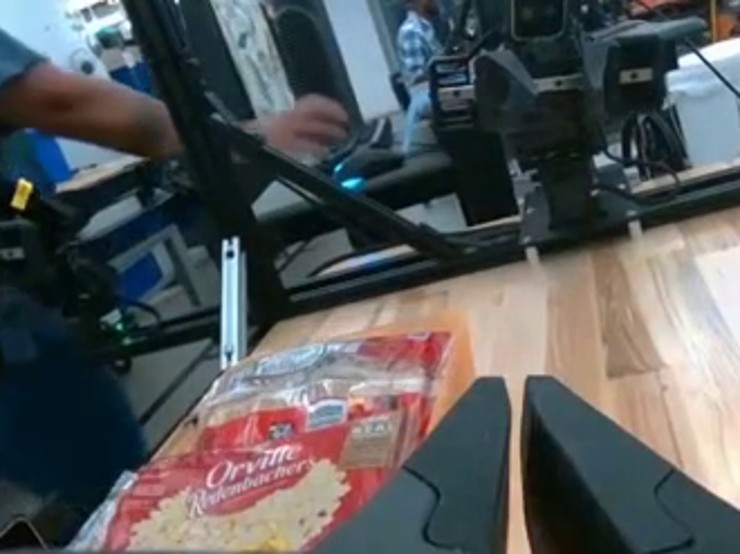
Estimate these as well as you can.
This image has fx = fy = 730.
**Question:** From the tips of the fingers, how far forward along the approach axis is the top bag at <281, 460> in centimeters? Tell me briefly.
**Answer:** 23.5 cm.

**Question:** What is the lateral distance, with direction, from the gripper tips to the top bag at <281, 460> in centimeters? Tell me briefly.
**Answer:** 9.8 cm left, approximately.

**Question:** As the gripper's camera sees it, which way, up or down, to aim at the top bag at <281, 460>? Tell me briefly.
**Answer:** The answer is down.

